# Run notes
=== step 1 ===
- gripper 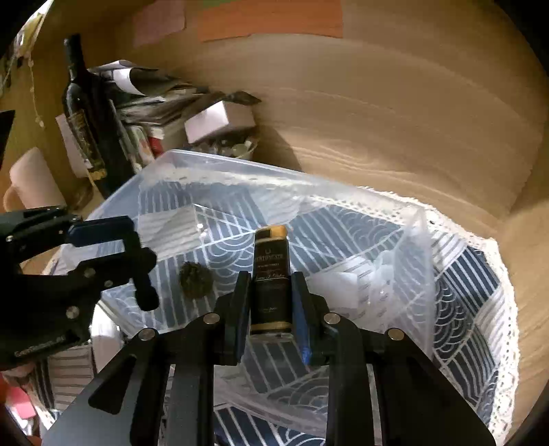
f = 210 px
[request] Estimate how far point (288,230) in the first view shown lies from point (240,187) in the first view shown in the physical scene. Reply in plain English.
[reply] 83 mm
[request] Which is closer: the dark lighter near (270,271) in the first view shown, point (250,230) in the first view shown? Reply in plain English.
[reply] Pretty sure it's the dark lighter near (270,271) in the first view shown.
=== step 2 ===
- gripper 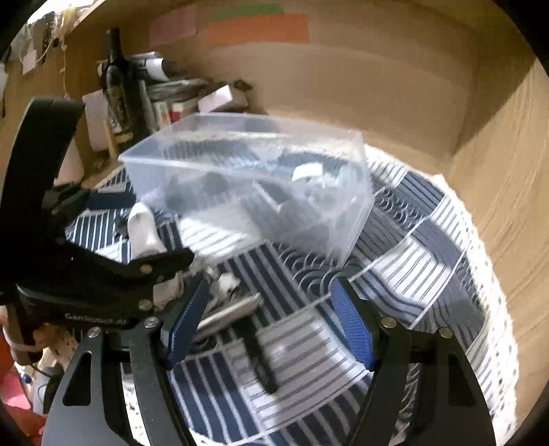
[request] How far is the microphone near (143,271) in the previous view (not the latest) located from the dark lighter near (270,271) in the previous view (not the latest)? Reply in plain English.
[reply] Around 85 mm, point to point.
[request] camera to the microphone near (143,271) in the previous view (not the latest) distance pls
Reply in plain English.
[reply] It's 120 mm away.
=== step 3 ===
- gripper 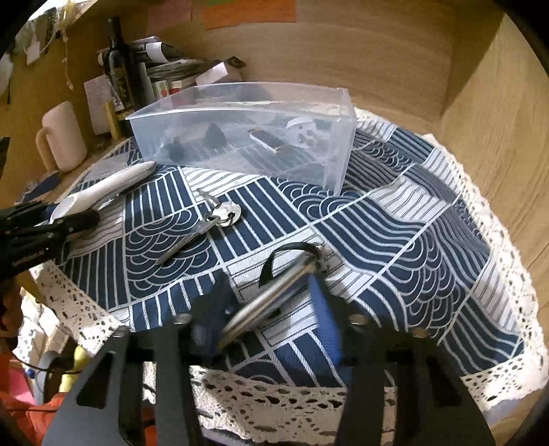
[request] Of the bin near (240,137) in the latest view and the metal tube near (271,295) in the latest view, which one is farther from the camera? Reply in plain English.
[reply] The bin, by depth.
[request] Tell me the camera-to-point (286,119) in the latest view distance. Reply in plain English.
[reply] That's 156 mm.
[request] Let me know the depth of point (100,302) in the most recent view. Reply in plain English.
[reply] It's 113 mm away.
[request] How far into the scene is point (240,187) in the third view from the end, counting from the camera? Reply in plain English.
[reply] I'd say 254 mm.
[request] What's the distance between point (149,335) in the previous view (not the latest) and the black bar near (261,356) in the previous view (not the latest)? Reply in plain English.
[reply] Estimated: 90 mm.
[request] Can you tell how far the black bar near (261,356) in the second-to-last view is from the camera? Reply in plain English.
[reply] Approximately 128 mm.
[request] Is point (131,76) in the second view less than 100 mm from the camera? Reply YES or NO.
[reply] NO.
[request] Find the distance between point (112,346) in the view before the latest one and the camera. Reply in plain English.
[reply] Estimated at 59 mm.
